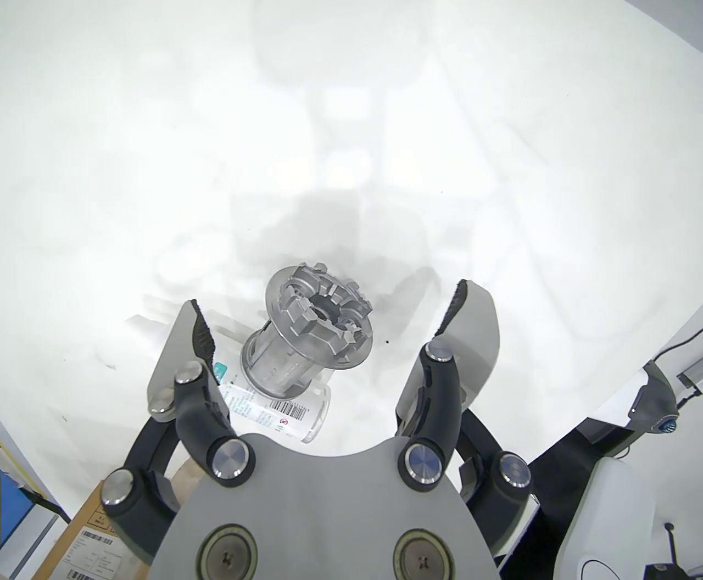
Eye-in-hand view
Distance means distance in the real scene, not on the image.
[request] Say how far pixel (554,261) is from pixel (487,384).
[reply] 8.9 centimeters.
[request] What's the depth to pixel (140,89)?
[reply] 11.9 centimeters.
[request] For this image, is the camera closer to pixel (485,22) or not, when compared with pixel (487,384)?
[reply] Yes.
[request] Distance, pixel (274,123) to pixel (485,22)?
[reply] 9.5 centimeters.
